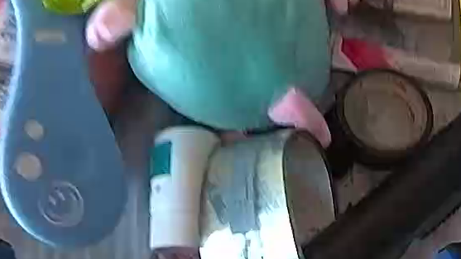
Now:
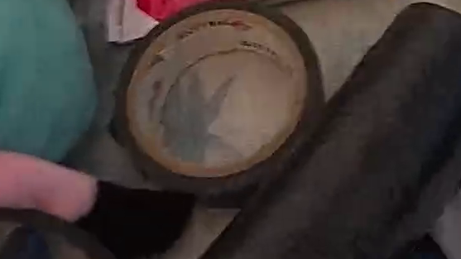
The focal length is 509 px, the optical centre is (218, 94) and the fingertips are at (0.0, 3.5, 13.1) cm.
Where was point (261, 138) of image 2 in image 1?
[392, 141]
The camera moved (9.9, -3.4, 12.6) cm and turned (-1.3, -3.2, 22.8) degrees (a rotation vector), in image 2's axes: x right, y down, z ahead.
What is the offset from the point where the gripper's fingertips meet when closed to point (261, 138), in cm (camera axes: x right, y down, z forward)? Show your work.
Same point in image 1: (392, 141)
Lens distortion: too large to triangulate
Estimated depth ≈ 12.0 cm
Right of the camera = (x - centre x) * depth / focal length = (261 - 218) * 12.0 / 509 = 1.0 cm
Down from the camera = (y - centre y) * depth / focal length = (138 - 94) * 12.0 / 509 = 1.0 cm
From the fingertips = (right, down, depth) - fingertips = (1.0, 1.0, 12.0) - (0.0, 3.5, 13.1) = (1.0, -2.5, -1.1) cm
Would the fingertips close on that exact spot? no
